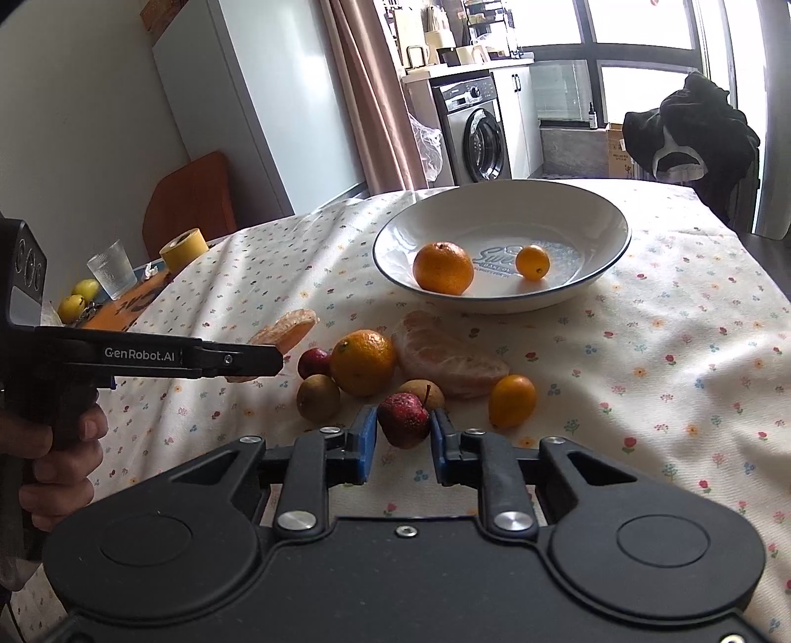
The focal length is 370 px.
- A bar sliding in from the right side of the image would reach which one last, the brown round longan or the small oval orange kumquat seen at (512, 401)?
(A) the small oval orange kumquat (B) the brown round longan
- B
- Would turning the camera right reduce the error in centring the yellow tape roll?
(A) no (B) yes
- A
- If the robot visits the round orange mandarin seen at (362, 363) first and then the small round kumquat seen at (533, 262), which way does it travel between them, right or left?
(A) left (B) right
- B
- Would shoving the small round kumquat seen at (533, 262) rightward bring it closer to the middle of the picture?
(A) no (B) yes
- A
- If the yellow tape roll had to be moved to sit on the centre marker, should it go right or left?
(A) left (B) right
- B
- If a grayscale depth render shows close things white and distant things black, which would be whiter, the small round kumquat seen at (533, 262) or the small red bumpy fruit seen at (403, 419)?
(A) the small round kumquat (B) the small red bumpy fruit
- B
